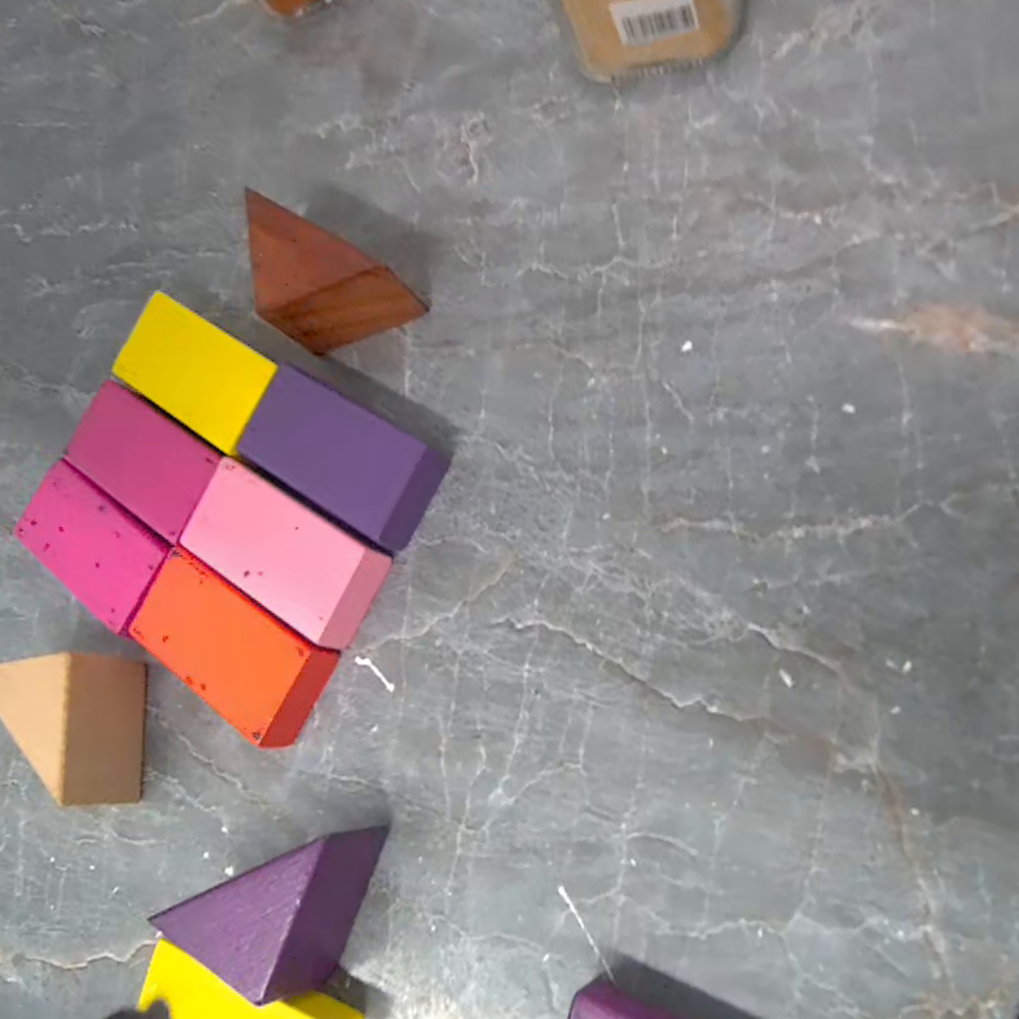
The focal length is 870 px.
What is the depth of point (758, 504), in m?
0.22
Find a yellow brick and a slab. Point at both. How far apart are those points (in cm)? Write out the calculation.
Yellow brick: at (190, 367), depth ≈ 27.5 cm
Slab: at (259, 534), depth ≈ 25.4 cm
Difference in the image plane ≈ 5.8 cm
Depth difference = 27.5 - 25.4 = 2.1 cm
Total distance = sqrt(difference in the image plane^2 + depth difference^2) = sqrt(5.8^2 + 2.1^2) = 6.2 cm
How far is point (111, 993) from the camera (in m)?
0.26
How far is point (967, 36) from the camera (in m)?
0.23
